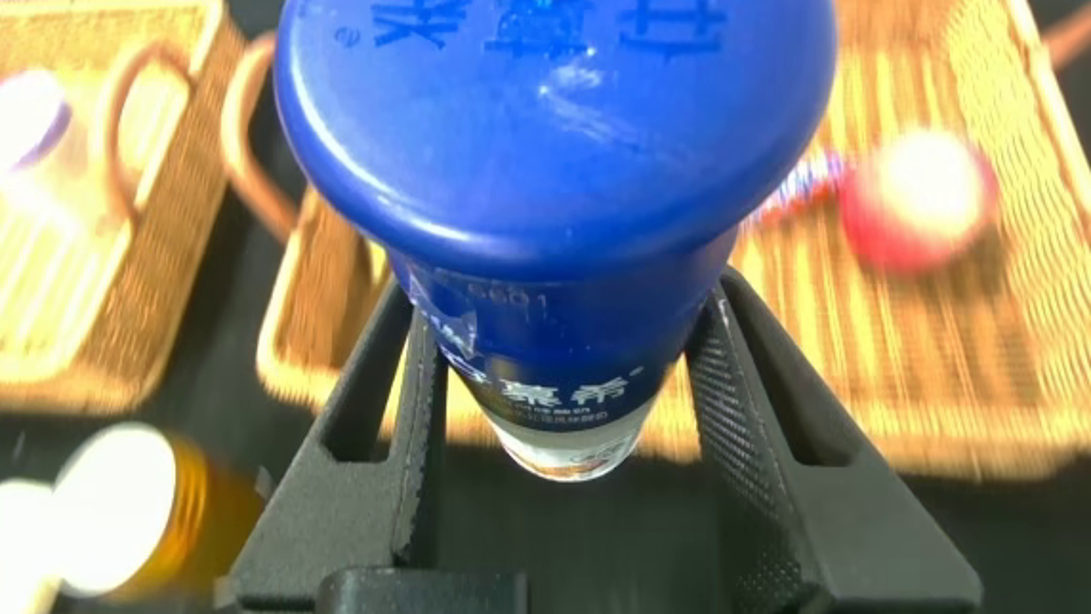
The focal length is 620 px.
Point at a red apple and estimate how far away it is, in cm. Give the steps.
Position in the image: (918, 193)
Opposite edges: (886, 148), (951, 256)
Size in the image = √((951 - 886)² + (256 - 148)²) = 126 px
True size ≈ 6.3 cm
Depth = focal length · true size / size in the image = 620 · 6.3 / 126 = 31.0 cm
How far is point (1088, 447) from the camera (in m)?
0.299
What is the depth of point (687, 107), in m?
0.055
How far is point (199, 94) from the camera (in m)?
0.420
